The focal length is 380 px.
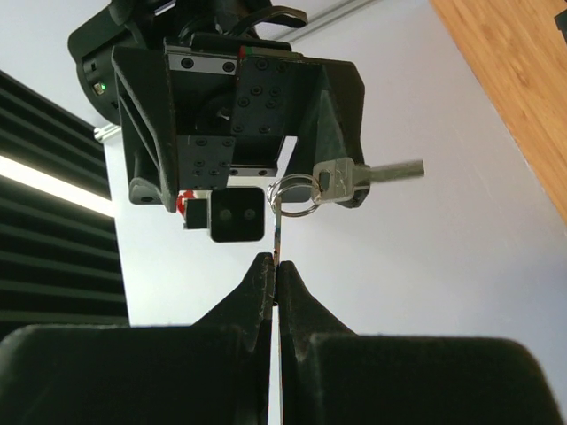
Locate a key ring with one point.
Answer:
(292, 192)

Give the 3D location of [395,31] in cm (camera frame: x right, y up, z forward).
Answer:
(26.3, 42.6, 90.2)

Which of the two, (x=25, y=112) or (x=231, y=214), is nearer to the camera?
(x=231, y=214)

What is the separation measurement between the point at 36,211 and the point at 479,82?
249.9 cm

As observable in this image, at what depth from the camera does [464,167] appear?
0.762m

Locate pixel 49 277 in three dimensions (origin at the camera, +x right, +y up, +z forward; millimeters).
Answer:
(-1420, -394, 2279)

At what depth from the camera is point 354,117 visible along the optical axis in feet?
0.551

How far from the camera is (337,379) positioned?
0.033 meters

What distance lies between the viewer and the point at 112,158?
105.0 cm

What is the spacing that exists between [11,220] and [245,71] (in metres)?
2.548

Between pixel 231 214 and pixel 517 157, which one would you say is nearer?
pixel 231 214

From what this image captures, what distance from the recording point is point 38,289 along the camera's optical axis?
2.196m

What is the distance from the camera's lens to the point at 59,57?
0.855 metres

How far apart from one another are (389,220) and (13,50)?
2.870ft

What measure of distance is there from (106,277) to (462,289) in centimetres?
253.6

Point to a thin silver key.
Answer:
[276,239]

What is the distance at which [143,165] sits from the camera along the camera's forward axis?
0.640ft

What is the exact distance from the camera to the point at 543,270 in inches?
26.28
